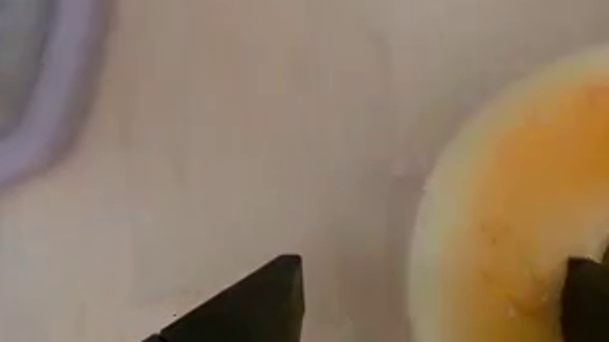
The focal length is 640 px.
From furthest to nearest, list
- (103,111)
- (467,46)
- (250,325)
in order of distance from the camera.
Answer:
(103,111) → (467,46) → (250,325)

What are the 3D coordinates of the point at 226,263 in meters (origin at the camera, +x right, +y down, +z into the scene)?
(-0.017, 0.021, 0.144)

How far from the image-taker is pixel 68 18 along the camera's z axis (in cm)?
15.5

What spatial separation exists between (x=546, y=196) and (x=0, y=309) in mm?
127

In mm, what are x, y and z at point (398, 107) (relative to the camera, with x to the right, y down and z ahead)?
(20, -14, 137)

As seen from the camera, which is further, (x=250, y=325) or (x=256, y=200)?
(x=256, y=200)

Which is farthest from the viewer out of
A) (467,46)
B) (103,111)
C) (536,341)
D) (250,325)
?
(103,111)

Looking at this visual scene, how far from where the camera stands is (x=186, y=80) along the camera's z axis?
150mm

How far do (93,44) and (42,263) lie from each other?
5.3cm

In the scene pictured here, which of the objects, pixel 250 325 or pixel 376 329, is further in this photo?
pixel 376 329

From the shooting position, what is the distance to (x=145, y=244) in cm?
14.9

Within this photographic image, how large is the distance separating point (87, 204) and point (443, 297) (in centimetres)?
8.8

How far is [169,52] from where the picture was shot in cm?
15.1

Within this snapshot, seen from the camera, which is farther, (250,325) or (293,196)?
(293,196)

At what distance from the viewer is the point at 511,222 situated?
10.7 centimetres

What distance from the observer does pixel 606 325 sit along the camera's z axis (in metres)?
0.085

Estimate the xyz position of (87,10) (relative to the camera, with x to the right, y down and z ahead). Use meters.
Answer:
(-0.050, -0.037, 0.155)

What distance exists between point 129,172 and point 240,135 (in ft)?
0.091

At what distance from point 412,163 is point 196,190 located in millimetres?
49

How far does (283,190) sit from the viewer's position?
0.142 metres

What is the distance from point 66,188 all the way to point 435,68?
90 millimetres

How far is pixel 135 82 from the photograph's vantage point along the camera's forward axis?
0.502 ft

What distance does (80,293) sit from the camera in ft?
0.502
